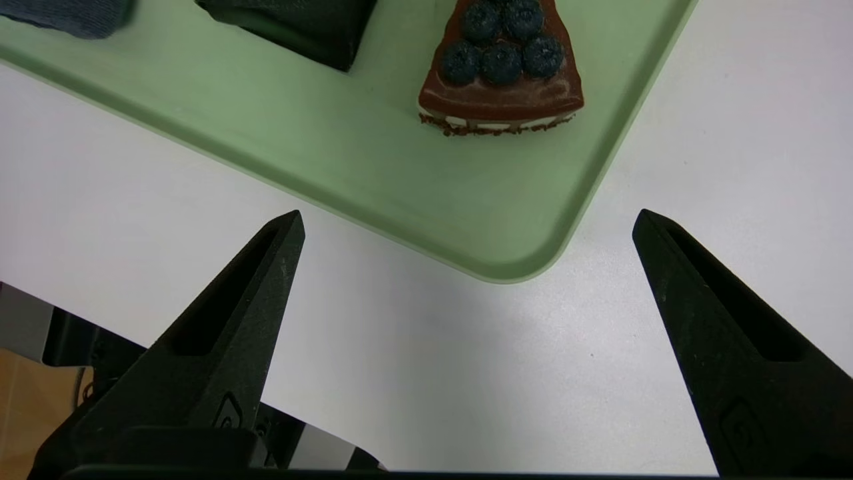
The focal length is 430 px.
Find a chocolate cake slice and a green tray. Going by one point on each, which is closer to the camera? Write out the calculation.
Chocolate cake slice: pixel (502, 84), depth ≈ 17.6 cm
Green tray: pixel (478, 199), depth ≈ 23.3 cm
Comparison: 17.6 < 23.3
Closer to the camera: chocolate cake slice
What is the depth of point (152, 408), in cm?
6.2
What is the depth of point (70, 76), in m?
0.243
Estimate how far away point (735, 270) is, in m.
0.227
